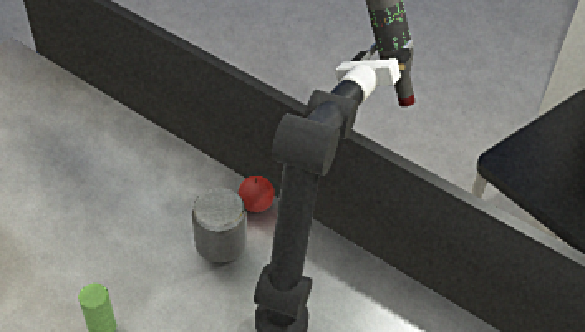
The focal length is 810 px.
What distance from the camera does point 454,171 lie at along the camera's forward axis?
8.054 ft

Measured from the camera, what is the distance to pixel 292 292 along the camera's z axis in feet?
3.749

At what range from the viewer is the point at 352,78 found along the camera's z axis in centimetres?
132.9

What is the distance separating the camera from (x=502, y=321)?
133.2cm

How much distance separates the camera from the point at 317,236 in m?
1.370

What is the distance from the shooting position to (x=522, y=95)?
269.6cm

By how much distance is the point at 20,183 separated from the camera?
1.429 m

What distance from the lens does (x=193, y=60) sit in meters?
1.453

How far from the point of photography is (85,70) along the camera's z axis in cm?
171.6
